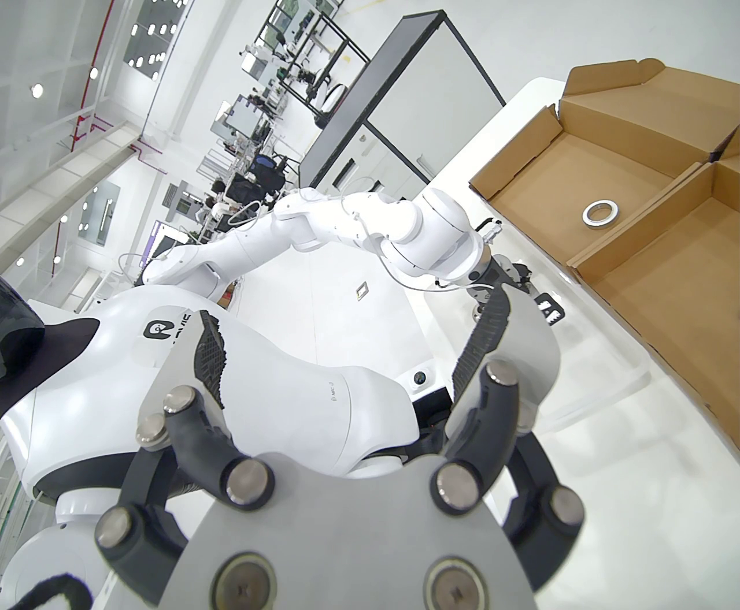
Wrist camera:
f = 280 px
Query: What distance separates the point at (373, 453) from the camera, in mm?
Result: It's roughly 512 mm from the lens.
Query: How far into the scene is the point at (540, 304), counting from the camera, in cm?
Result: Somewhere near 33.2 cm.
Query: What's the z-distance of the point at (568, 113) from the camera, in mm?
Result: 507 mm or so.
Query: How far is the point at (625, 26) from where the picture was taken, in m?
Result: Maybe 1.181 m.
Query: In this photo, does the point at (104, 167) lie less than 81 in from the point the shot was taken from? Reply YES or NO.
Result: NO
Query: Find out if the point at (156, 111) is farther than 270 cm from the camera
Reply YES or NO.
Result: YES
